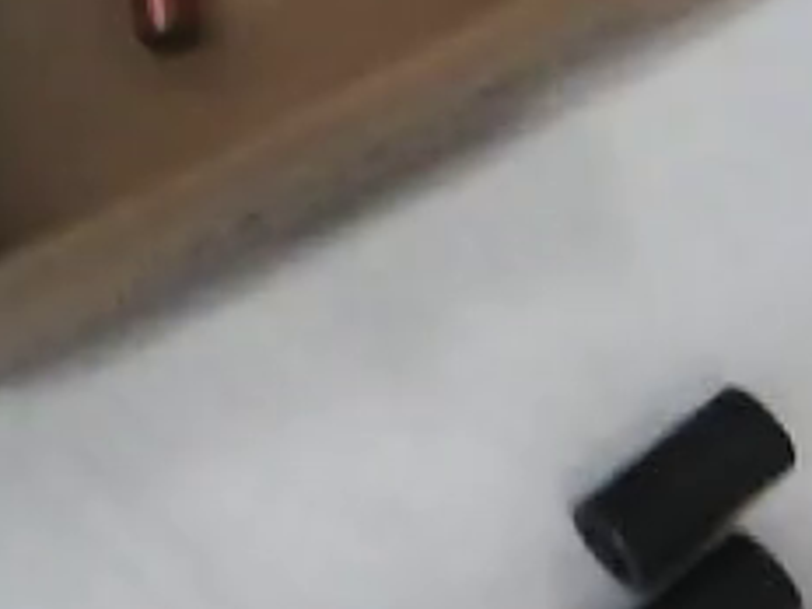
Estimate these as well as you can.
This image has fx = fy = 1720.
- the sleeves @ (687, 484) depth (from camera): 27.6 centimeters
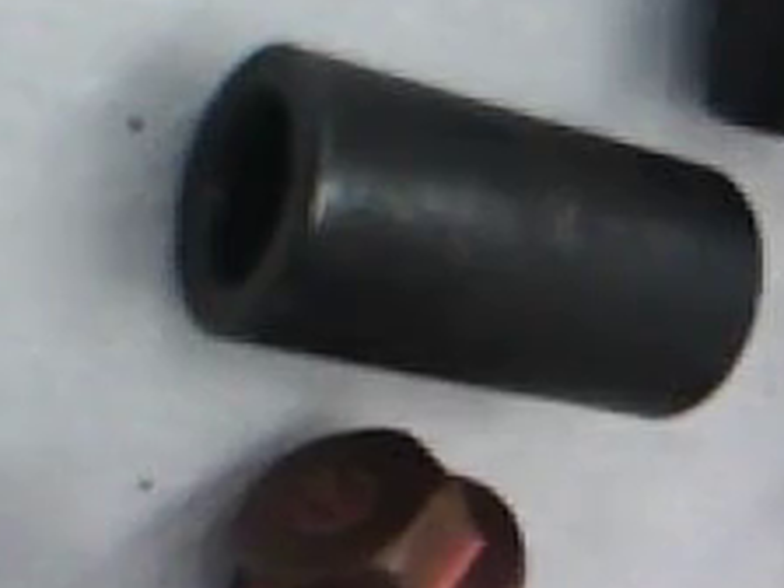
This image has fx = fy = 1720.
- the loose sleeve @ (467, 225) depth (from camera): 10.2 centimeters
